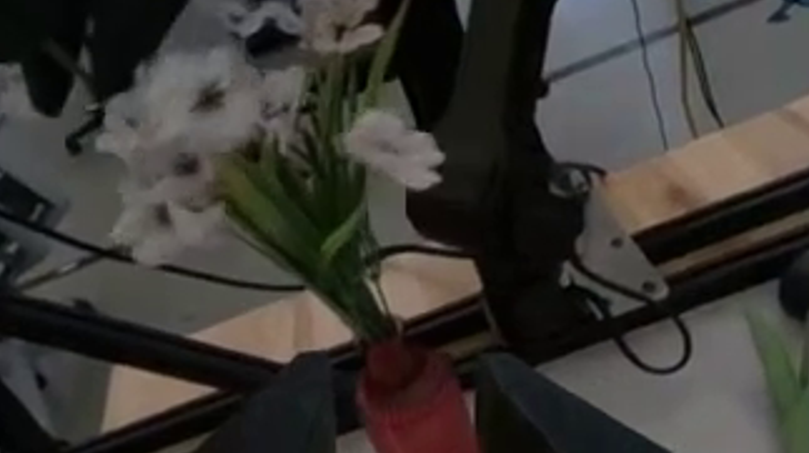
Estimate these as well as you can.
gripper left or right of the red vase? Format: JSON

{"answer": "left"}

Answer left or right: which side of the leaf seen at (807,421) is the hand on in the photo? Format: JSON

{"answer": "left"}

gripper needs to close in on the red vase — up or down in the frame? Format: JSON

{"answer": "down"}

